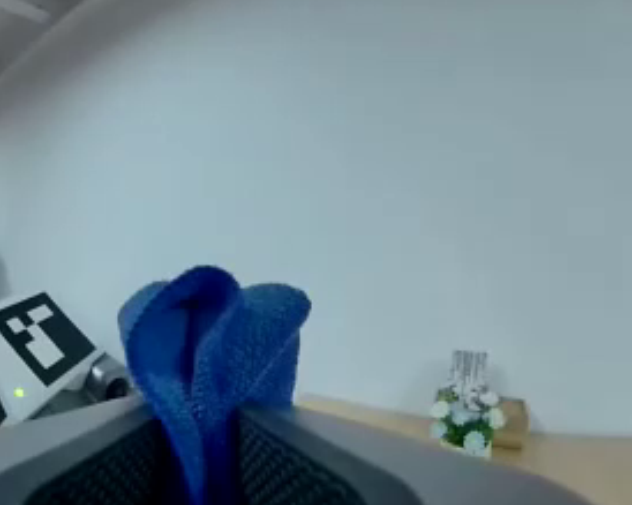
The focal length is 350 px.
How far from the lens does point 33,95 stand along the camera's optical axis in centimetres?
162.1

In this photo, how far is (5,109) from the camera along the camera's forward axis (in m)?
1.77

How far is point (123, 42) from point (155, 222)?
933mm

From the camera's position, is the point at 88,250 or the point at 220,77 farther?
the point at 88,250

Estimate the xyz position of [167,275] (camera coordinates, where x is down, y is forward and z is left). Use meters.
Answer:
(0.094, 1.230, 0.553)

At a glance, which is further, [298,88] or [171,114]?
[171,114]

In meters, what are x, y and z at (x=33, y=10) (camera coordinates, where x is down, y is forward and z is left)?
(-1.510, 1.351, 1.608)

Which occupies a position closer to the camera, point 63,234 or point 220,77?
point 220,77

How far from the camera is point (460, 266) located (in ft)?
2.97

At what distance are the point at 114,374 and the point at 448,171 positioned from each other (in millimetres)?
907

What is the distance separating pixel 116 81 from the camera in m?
1.32

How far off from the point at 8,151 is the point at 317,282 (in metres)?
2.39

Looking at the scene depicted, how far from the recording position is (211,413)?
0.305ft

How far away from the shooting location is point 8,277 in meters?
1.75

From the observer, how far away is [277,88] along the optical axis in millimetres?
1057

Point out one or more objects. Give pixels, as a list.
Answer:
- blue cloth (204, 360)

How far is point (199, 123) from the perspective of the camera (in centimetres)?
116.4

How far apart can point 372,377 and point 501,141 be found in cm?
69.4
